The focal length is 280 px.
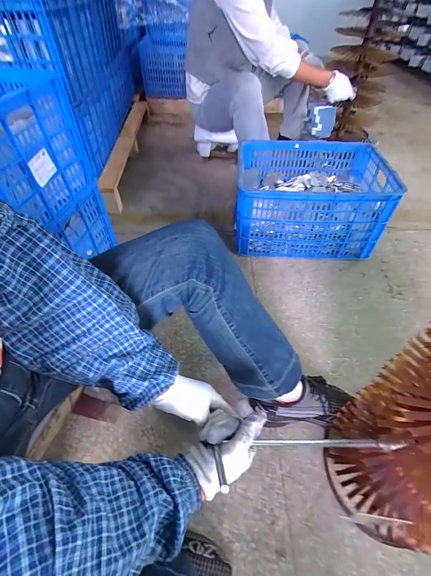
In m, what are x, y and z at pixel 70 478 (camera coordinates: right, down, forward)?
(-0.137, 0.179, 0.271)

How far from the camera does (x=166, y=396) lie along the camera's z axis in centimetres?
39.6

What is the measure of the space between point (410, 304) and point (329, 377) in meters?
0.379

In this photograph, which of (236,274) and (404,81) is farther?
(404,81)

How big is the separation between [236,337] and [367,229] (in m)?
0.646

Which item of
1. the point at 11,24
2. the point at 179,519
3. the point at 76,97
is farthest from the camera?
the point at 76,97

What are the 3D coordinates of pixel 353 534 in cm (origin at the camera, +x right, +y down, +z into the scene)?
(24.8, 44.2, 51.1)

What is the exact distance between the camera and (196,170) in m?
1.379

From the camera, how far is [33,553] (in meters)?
0.206

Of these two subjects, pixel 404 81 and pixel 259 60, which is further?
pixel 404 81

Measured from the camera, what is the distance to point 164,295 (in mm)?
400

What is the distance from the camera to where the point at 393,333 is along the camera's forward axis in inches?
30.05

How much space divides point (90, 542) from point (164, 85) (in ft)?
6.420

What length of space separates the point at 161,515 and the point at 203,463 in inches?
2.74

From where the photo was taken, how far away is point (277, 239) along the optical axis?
0.909 meters

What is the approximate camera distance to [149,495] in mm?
299

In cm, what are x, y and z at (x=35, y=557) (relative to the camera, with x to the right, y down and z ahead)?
(-12.7, 19.0, 20.5)

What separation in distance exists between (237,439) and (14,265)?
0.334 metres

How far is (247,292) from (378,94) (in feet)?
3.914

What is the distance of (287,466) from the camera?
0.578 metres

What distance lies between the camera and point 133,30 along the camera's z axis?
141.7cm

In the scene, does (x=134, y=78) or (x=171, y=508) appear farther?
(x=134, y=78)

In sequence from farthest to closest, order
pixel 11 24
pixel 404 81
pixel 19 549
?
1. pixel 404 81
2. pixel 11 24
3. pixel 19 549
